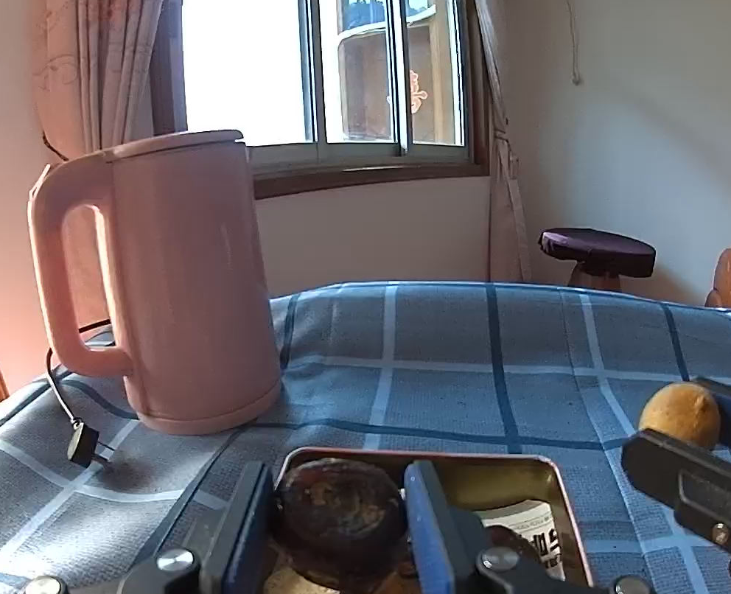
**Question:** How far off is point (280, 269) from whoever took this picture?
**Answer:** That's 133.6 cm.

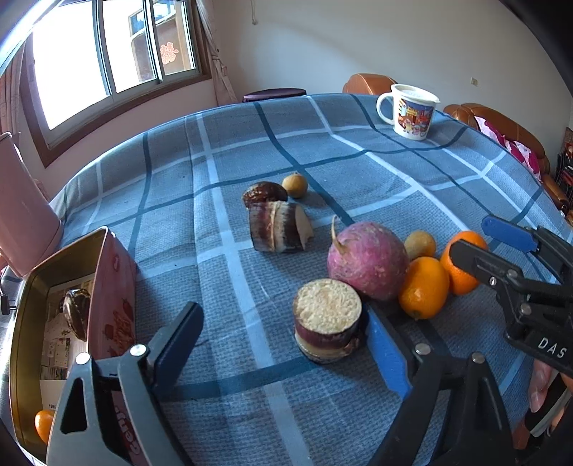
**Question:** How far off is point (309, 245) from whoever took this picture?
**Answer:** That's 17.3 cm.

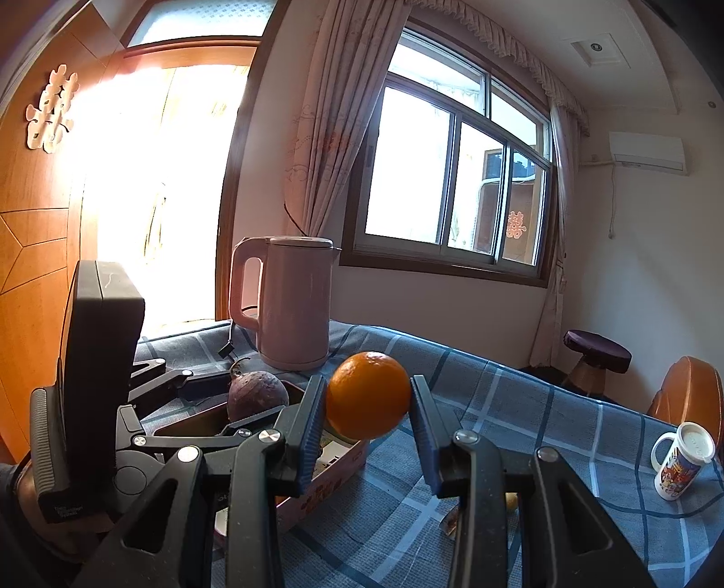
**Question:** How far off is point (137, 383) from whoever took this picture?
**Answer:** That's 13.9 cm.

